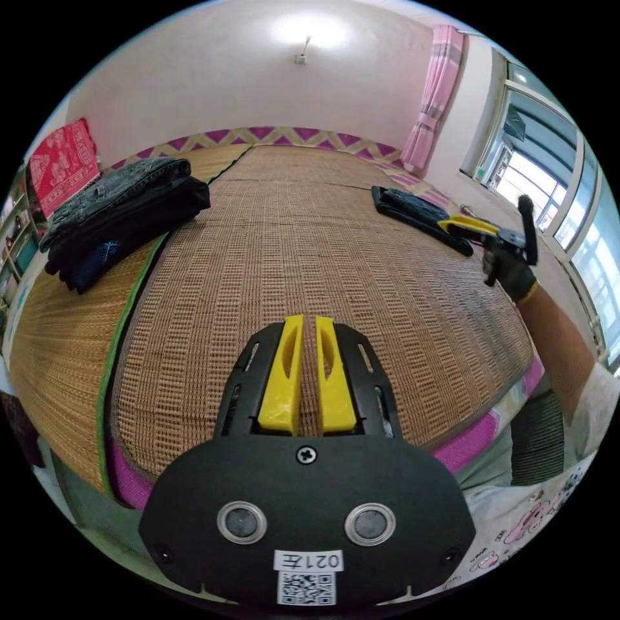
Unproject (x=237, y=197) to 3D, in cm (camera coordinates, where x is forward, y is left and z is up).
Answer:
(45.5, 22.5, 35.6)

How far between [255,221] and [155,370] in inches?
14.54

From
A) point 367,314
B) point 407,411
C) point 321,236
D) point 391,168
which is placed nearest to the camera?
point 407,411

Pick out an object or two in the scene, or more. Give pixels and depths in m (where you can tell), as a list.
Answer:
- woven mat [310,258]: 0.343 m
- pale wall [194,84]
- window [549,187]
- wall lamp [303,48]

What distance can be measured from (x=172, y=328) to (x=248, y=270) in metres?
0.16

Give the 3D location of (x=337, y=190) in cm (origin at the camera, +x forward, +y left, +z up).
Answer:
(58.9, -9.2, 47.5)

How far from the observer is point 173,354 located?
0.20 m

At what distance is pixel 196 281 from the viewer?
0.904 ft

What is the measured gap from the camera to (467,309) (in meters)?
0.34

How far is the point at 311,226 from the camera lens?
0.41 meters

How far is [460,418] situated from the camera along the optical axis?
0.21m

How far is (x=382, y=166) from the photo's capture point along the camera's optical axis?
48.16 inches

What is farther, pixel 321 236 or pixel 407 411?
pixel 321 236

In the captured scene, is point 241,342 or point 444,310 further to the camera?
point 444,310

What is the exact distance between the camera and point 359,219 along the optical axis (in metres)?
0.47

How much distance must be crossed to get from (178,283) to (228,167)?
78.9cm

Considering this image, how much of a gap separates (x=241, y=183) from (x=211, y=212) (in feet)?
0.83

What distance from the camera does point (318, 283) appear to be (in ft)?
1.02
